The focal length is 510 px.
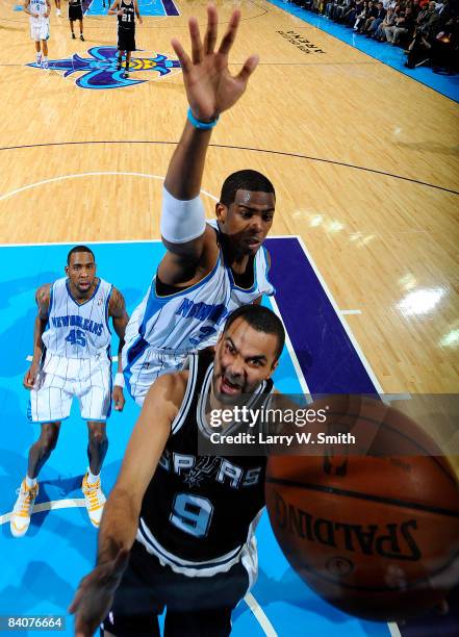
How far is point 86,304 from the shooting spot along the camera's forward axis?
132 inches

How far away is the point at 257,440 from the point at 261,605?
4.54 ft

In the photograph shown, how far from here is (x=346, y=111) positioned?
10711 mm

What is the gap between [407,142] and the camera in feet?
30.9

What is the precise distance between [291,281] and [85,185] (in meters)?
3.58

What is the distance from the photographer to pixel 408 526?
1.62 m

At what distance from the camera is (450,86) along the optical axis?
41.4 ft

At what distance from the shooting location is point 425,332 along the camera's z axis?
16.5 feet

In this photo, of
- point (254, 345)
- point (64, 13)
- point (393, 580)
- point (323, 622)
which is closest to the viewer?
point (393, 580)

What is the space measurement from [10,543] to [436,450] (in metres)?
2.49

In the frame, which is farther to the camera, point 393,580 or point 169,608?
point 169,608

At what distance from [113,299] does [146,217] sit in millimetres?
3356

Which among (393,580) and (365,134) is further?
(365,134)

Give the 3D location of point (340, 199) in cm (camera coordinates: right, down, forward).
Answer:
(160, -171, 735)

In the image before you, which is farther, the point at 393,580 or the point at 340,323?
the point at 340,323

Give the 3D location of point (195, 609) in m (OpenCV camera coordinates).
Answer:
(-0.14, 1.20, 2.12)

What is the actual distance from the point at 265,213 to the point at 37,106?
9.27m

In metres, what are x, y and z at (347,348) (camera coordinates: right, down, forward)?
(1.08, 0.27, 4.70)

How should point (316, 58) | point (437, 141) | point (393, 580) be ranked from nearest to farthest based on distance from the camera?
point (393, 580) < point (437, 141) < point (316, 58)

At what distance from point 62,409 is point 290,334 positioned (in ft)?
7.59

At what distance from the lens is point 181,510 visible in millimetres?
2055

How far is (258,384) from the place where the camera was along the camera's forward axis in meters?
2.00

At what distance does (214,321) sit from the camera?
2.62 meters
